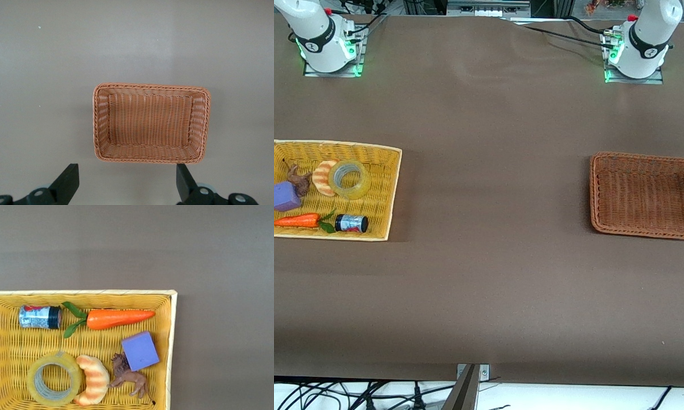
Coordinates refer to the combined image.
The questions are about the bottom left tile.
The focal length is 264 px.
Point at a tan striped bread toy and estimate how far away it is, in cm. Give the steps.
Position in the image: (93, 378)
Edge pixels: (91, 404), (93, 357)
Size in the image = sqrt((93 - 91)^2 + (404 - 357)^2) = 47 px
Actual size ≈ 10.2 cm
Depth = focal length * actual size / size in the image = 264 * 10.2 / 47 = 57.3 cm
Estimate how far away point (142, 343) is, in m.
0.52
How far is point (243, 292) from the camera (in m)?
0.56
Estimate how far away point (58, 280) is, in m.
0.57
